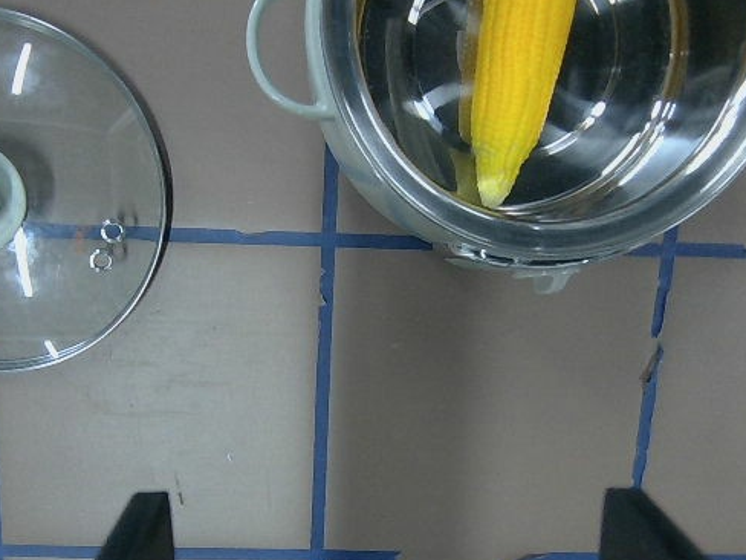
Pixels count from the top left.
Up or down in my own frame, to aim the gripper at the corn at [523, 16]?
up
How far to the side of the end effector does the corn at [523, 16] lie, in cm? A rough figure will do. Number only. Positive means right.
8
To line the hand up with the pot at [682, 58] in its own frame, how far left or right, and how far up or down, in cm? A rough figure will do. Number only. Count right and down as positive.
[18, -14]
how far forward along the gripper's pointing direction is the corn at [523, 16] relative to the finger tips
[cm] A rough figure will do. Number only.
26
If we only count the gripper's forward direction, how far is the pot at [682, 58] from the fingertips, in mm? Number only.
283
